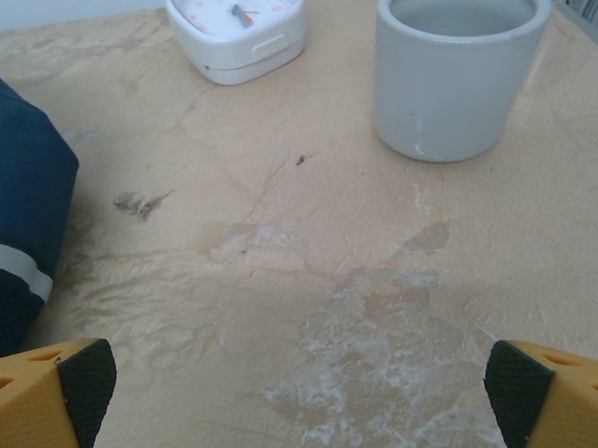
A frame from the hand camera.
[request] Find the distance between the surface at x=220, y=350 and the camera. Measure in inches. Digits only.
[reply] 6.3
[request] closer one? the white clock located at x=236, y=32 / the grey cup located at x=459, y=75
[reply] grey cup
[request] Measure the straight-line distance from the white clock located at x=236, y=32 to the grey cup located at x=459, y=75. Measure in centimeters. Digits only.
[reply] 15.5
